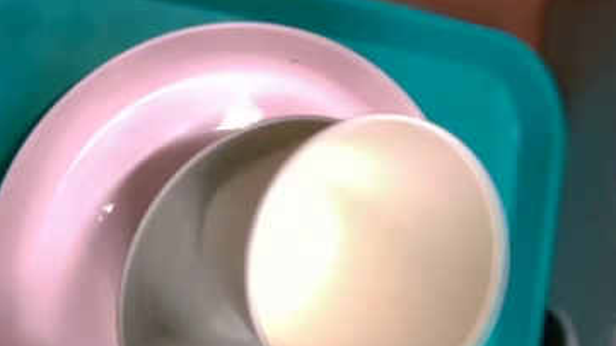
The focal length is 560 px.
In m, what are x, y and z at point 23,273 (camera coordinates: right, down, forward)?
(-0.093, 0.033, 0.177)

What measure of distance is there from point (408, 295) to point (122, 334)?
9.9cm

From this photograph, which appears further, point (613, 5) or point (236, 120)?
point (613, 5)

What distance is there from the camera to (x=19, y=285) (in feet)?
0.58

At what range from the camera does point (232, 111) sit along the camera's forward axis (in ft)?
0.69

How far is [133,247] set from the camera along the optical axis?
0.607 ft

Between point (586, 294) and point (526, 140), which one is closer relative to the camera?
point (586, 294)

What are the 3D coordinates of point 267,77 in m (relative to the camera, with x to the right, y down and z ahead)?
(-0.016, -0.036, 0.213)

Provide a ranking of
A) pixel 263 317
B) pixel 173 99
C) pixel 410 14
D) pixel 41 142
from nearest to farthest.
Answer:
pixel 263 317, pixel 41 142, pixel 173 99, pixel 410 14

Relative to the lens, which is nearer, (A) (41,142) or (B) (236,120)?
(A) (41,142)

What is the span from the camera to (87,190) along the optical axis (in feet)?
0.61

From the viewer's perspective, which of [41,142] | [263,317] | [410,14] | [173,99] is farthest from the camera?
[410,14]

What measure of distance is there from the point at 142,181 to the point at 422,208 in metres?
0.10

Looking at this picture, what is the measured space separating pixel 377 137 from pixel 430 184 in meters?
0.02

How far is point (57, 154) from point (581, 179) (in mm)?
225

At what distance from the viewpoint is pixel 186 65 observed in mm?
196

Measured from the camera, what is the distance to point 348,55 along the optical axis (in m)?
0.21

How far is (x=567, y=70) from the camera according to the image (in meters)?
0.27

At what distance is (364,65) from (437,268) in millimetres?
91

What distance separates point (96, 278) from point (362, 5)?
14.7cm

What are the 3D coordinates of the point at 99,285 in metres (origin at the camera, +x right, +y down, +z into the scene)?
(-0.073, 0.040, 0.192)

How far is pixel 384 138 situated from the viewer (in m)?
0.15

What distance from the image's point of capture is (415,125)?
5.46 inches
